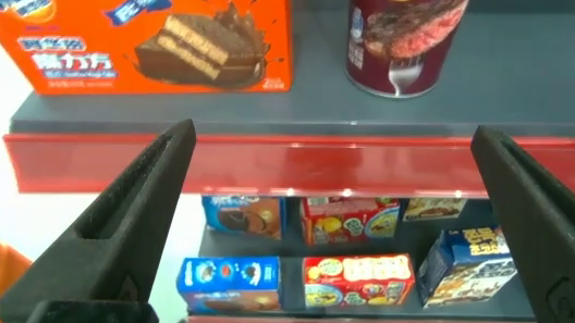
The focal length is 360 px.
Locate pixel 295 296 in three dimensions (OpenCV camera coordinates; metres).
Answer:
(0.013, 0.198, 0.524)

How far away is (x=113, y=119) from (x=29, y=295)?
17.9 cm

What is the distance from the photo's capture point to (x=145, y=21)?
202 mm

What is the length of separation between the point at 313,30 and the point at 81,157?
0.188 meters

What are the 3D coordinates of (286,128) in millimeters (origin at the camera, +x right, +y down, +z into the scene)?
(0, -20, 221)

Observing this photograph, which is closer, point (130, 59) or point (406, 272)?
point (130, 59)

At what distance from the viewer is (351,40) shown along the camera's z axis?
22.2 centimetres

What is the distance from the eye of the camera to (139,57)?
0.220m

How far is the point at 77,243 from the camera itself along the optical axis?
0.079 metres

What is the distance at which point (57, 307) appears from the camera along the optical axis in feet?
0.210

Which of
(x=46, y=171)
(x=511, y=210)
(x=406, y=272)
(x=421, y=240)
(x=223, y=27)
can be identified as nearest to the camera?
(x=511, y=210)

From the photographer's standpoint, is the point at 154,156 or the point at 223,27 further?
the point at 223,27

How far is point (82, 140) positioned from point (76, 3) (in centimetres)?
8.0

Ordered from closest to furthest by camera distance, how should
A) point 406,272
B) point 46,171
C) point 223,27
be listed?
1. point 223,27
2. point 46,171
3. point 406,272

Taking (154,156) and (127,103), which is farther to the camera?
(127,103)

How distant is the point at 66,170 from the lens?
9.19 inches

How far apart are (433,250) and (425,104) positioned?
29.7 centimetres

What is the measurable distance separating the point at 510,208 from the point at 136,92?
0.225 meters

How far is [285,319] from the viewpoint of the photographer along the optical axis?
1.670ft

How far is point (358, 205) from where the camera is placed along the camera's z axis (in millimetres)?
525

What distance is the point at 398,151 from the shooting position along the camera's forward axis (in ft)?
0.689

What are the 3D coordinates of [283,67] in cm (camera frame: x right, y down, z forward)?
(-0.2, -5.9, 22.2)

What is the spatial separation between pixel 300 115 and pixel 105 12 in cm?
12.3
